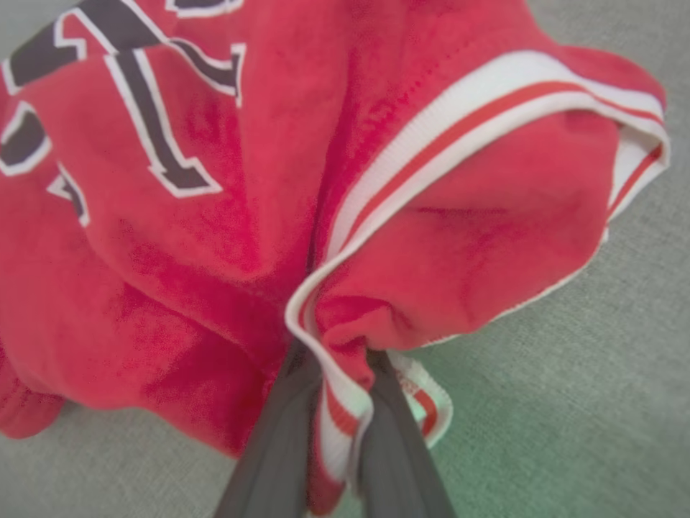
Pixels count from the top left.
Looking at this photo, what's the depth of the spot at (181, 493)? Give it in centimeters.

13.1cm.

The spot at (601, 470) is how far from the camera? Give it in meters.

0.116m.

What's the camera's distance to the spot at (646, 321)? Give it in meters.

0.127m.

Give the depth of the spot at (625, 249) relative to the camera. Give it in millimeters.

135mm.

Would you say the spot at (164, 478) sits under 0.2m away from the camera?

Yes.

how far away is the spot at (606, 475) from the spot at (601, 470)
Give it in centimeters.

0.2cm.

